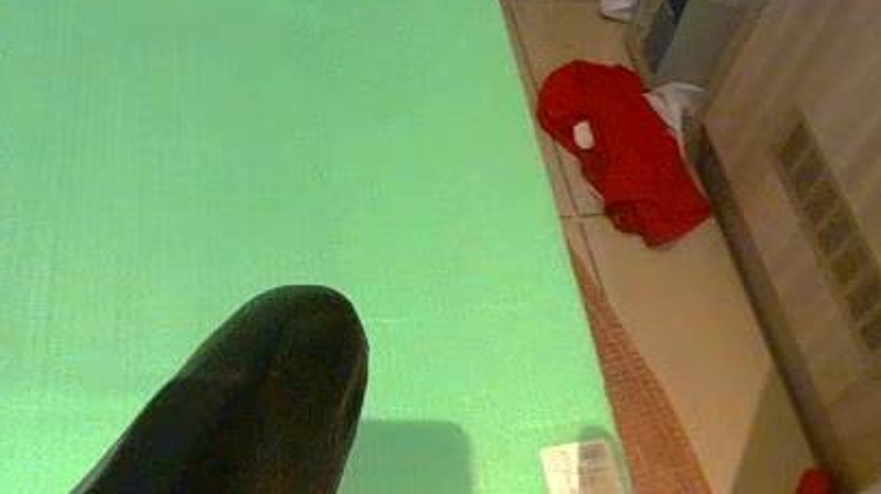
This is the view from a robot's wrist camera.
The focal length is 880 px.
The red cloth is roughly 112 mm across.
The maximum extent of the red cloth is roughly 243 mm.
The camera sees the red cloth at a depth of 985 mm.
